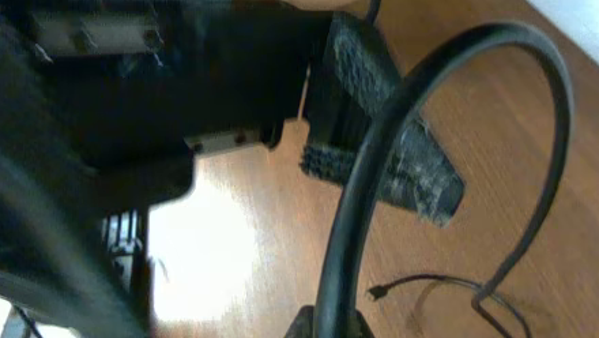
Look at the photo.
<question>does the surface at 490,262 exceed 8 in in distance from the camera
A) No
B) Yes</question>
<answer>B</answer>
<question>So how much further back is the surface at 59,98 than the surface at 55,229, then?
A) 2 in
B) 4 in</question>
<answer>A</answer>
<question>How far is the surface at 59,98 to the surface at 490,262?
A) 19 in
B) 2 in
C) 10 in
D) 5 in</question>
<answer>A</answer>
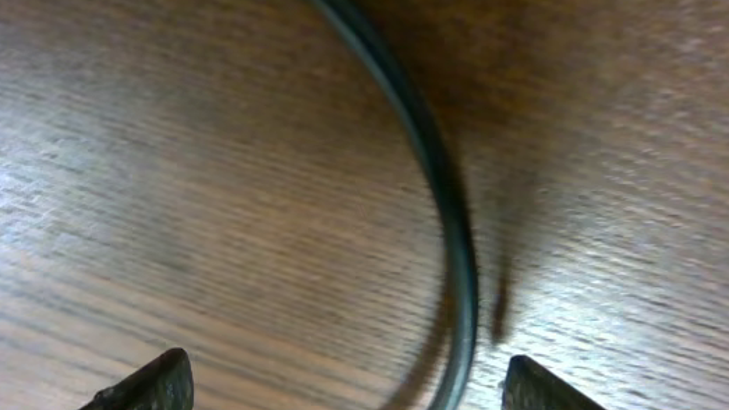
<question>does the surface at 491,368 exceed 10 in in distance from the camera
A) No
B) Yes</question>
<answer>A</answer>
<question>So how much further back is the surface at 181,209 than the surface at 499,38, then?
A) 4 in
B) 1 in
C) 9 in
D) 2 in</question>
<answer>B</answer>
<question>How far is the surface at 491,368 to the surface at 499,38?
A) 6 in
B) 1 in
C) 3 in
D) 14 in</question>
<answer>C</answer>
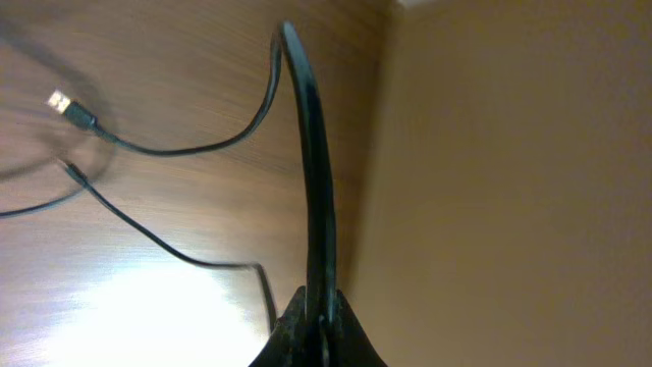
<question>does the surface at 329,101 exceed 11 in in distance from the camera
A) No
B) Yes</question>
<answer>B</answer>
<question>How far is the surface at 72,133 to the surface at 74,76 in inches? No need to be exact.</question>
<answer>2 in.</answer>
